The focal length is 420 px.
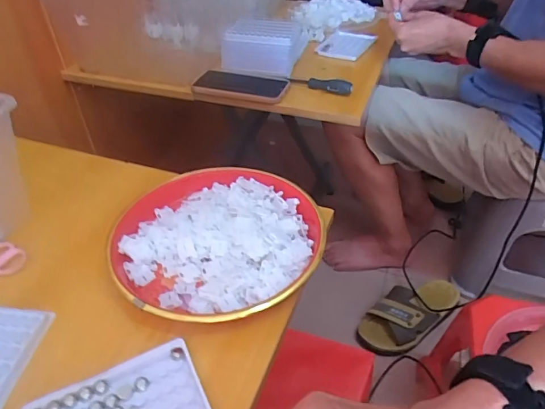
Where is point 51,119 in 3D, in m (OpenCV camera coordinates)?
(-0.440, -0.169, 0.842)

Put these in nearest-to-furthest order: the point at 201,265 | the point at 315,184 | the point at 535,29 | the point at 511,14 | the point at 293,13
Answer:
the point at 201,265 → the point at 535,29 → the point at 511,14 → the point at 293,13 → the point at 315,184

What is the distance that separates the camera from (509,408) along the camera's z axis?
26.5 centimetres

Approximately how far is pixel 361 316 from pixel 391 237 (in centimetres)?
20.4

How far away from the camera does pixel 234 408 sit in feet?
1.08

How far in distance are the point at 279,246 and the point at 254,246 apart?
0.03m

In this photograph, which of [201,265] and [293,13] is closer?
[201,265]

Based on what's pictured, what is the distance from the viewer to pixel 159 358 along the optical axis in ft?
1.18

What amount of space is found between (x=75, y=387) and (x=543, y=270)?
47.45 inches

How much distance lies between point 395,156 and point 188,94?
0.42m

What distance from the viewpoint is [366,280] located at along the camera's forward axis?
3.428ft

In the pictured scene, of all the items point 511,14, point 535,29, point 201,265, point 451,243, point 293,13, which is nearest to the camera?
point 201,265

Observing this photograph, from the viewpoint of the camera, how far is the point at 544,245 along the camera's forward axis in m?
1.14

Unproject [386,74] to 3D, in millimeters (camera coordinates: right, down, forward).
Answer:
(251, -287, 932)

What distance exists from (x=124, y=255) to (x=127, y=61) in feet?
2.49

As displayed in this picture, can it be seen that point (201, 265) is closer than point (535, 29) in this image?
Yes

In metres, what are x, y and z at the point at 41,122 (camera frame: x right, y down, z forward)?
(-0.454, -0.161, 0.833)

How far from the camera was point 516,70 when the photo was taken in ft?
2.20

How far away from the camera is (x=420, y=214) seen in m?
1.20

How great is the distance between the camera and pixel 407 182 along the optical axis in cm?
117.3

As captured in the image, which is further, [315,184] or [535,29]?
[315,184]

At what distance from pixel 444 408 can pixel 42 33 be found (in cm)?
83.5

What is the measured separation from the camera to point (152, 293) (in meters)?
0.41
